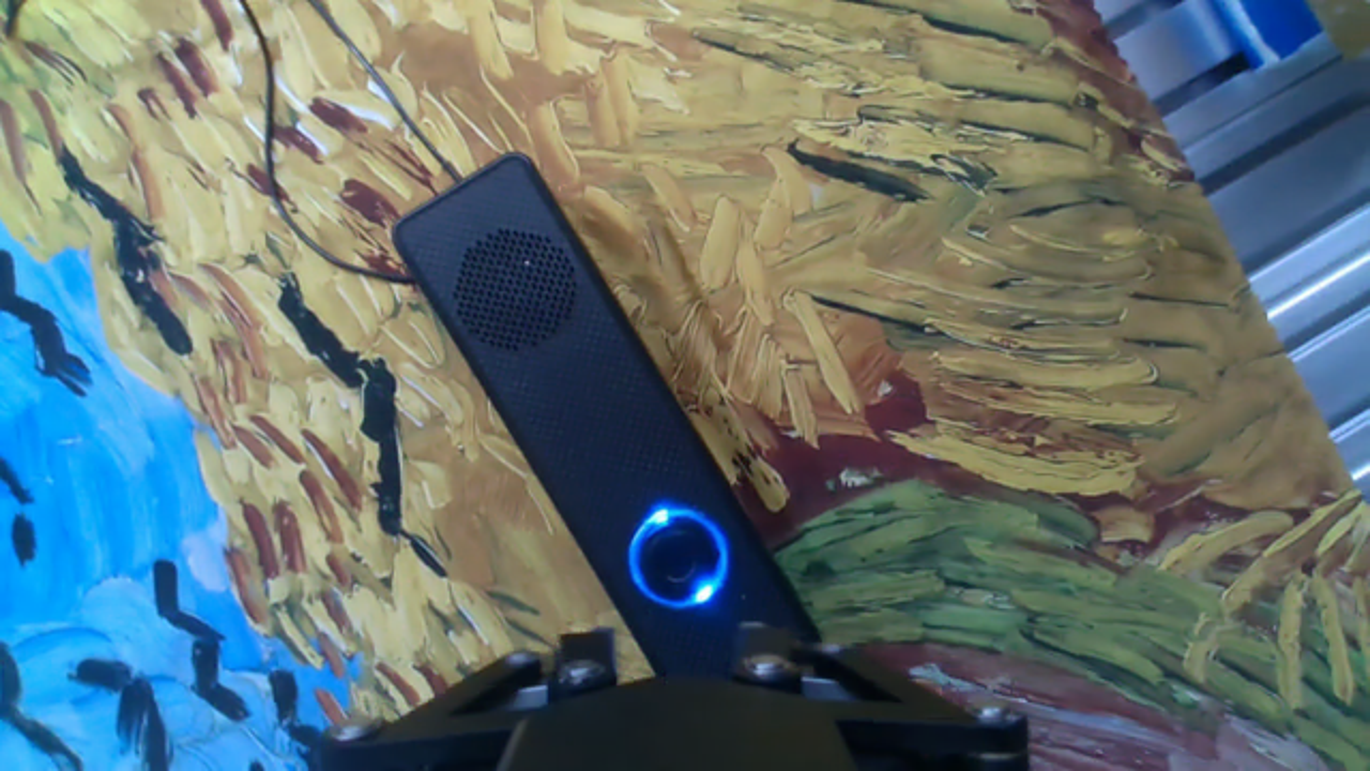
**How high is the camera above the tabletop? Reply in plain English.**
The camera is at 36.4 cm.

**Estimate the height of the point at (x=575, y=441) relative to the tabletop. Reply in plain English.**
Its height is 5.5 cm.

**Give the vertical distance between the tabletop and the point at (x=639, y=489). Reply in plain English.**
It's 5.5 cm up.

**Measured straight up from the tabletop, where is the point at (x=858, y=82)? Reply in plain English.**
It's 0.0 cm up.

